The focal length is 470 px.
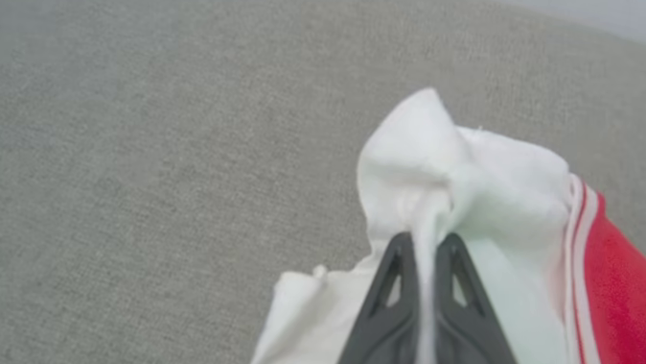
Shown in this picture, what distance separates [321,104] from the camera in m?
0.26

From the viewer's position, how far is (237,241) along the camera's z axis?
21.5cm

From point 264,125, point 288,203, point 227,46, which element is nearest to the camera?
point 288,203

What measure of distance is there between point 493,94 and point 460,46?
0.159 feet

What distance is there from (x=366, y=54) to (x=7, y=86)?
191 mm

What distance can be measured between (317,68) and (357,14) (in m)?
0.07

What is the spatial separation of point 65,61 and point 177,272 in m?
0.15

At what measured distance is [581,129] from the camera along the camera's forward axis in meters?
0.26

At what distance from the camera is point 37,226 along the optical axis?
0.23 meters

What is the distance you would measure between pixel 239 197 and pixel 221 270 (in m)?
0.04

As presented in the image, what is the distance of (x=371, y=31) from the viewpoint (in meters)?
0.31

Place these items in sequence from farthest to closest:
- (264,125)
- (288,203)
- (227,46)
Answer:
(227,46), (264,125), (288,203)

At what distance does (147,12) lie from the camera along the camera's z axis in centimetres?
31.6

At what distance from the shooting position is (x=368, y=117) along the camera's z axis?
10.15 inches

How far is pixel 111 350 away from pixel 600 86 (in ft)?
1.00

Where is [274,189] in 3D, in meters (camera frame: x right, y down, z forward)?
(-0.022, 0.004, 0.231)

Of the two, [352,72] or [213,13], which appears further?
[213,13]

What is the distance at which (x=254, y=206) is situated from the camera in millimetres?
226

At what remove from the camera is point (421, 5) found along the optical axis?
333 mm

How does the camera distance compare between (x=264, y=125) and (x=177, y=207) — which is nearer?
(x=177, y=207)

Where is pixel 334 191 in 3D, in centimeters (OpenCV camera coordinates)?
(0.6, 0.5, 22.9)

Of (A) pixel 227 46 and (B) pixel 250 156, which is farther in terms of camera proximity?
(A) pixel 227 46

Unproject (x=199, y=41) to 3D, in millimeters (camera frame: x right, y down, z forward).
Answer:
(-70, -81, 298)
